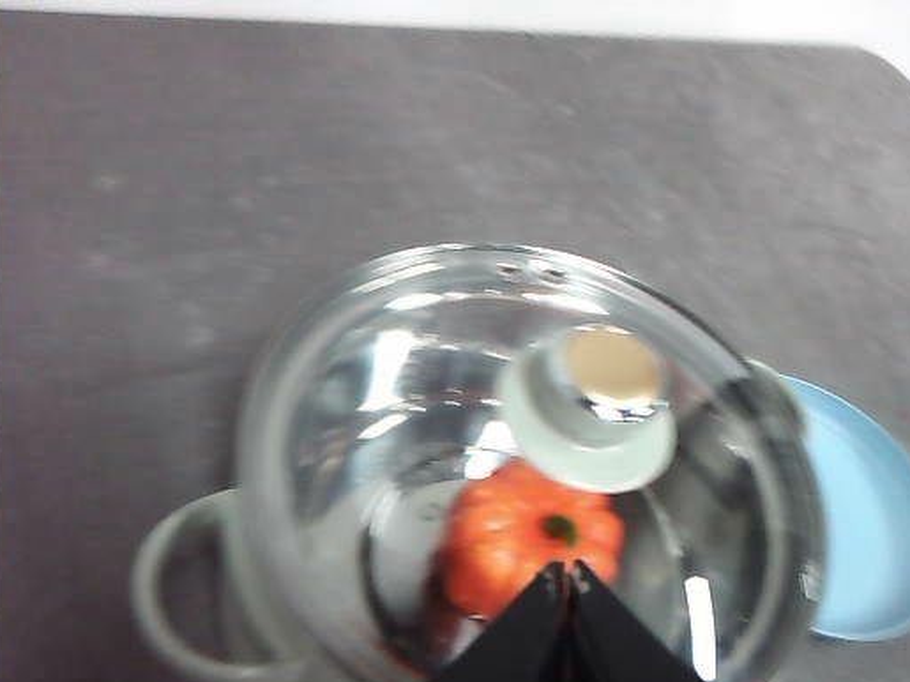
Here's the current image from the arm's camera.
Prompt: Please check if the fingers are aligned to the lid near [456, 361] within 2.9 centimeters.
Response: No

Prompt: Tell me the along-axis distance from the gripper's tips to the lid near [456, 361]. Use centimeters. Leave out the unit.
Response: 27.5

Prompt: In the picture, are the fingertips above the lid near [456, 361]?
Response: No

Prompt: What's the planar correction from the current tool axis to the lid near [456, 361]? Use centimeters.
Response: 5.5 to the left, then 4.0 down

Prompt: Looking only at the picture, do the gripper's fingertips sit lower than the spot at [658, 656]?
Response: No

